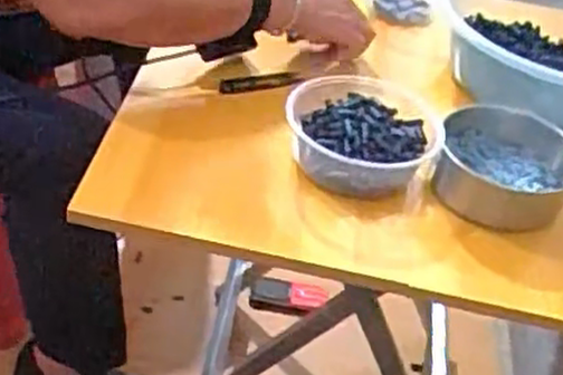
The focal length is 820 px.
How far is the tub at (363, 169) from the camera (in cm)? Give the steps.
Opposite edges: (290, 136), (442, 136)
Real size ≈ 14.8 cm
Apparent size = 442 - 290 = 152 px
Depth = focal length · real size / apparent size = 820 · 14.8 / 152 = 79.8 cm
